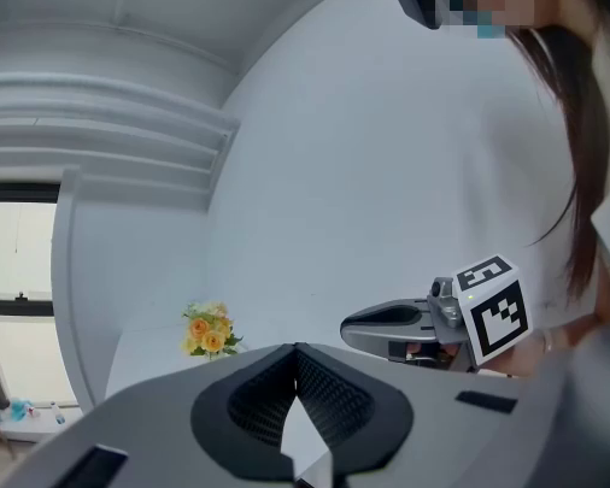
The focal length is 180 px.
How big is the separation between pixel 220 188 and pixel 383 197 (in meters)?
0.98

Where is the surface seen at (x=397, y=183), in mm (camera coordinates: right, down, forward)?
(201, -131, 370)

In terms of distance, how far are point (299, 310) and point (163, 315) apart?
3.197 feet

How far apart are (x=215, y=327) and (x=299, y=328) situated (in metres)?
0.31

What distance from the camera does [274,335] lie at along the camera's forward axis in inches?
24.98

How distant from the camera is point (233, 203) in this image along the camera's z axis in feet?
2.93

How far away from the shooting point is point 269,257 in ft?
2.19

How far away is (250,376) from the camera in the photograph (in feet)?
0.21

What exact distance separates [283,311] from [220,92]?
5.138 feet

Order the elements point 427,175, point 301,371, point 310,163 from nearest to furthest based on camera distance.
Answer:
point 301,371 → point 427,175 → point 310,163

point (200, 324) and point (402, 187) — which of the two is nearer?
point (200, 324)

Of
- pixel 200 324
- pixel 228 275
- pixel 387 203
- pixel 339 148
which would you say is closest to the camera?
pixel 200 324

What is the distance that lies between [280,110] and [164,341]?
1.27 metres

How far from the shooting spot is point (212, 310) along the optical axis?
0.34 metres

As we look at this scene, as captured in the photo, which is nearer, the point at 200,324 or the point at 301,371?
the point at 301,371

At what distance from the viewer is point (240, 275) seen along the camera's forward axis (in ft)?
2.68

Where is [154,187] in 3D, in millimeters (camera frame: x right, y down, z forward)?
(-957, -378, 929)

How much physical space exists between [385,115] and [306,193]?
303 millimetres

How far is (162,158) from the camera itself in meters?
0.95

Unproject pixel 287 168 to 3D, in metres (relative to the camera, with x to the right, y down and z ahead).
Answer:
(-0.058, -0.268, 0.614)

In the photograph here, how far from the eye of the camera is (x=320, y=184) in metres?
0.52

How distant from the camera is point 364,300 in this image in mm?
411

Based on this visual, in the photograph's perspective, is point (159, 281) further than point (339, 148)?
Yes
